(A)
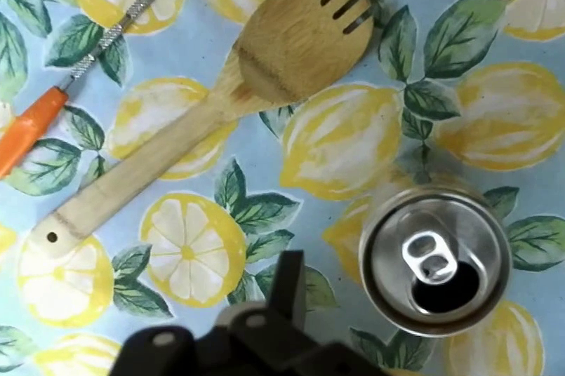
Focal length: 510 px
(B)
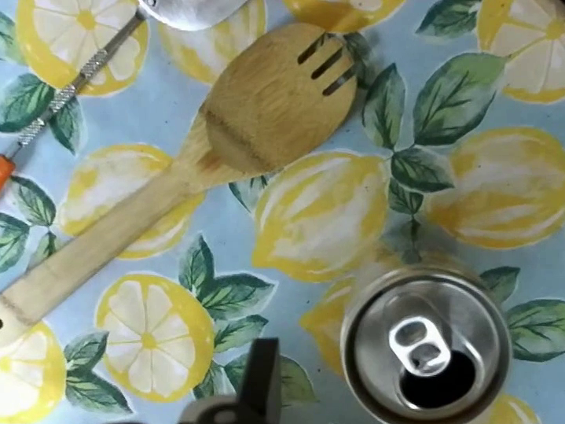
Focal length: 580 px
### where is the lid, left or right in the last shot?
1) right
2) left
1

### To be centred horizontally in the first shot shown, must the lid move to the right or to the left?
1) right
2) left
2

